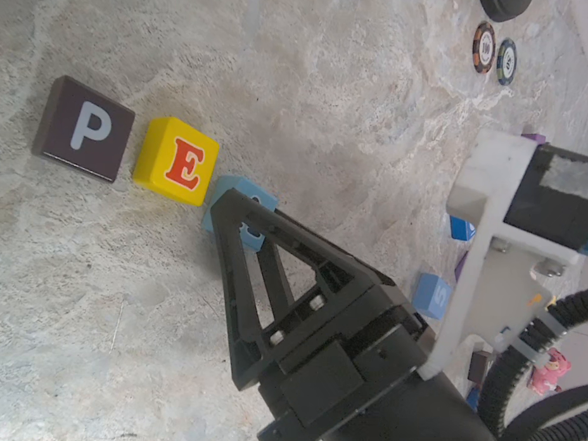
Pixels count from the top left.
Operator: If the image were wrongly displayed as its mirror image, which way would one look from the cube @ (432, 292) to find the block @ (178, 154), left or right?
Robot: Right.
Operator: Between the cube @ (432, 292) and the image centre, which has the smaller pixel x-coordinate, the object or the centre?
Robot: The centre.
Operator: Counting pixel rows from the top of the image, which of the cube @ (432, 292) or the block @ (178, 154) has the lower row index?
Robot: The block.
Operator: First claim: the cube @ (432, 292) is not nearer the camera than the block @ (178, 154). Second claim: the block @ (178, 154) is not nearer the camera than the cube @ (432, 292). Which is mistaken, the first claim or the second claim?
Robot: The second claim.
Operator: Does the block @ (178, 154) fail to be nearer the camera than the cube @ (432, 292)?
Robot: No.
